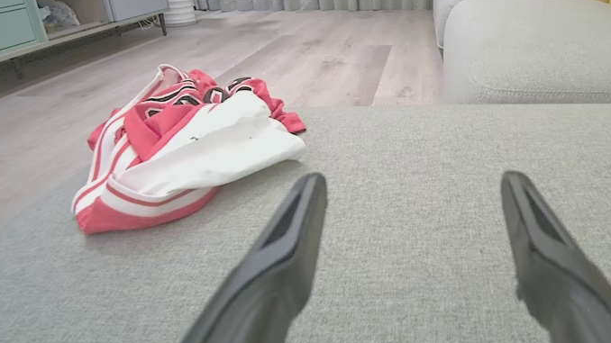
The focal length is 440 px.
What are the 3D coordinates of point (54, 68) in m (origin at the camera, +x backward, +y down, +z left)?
(-2.416, -0.506, 1.196)

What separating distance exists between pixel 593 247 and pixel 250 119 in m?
0.261

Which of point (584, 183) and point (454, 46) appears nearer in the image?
point (584, 183)

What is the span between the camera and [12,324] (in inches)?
10.66

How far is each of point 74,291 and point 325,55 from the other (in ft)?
7.098

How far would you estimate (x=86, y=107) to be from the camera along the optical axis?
1.846 metres

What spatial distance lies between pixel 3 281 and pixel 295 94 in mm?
1492

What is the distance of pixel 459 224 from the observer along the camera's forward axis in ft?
0.878

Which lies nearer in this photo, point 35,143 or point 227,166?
point 227,166

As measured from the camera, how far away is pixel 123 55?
102.17 inches

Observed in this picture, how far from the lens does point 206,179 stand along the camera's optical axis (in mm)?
324

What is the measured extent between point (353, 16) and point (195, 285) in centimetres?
335.1

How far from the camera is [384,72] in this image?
195.1 centimetres

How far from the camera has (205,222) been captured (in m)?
0.319

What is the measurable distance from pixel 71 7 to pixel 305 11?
1.712 meters

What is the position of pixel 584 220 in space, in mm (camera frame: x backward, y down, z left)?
(-248, 32, -174)

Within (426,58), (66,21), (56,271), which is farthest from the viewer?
(66,21)

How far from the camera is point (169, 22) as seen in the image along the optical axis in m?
3.337

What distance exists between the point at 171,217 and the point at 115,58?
2.495 metres

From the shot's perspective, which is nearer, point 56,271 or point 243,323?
point 243,323

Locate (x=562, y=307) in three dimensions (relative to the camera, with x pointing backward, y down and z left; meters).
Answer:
(-0.066, 0.023, -0.042)

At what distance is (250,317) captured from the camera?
2.87 inches

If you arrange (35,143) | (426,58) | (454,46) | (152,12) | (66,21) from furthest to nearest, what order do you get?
(152,12), (66,21), (426,58), (35,143), (454,46)
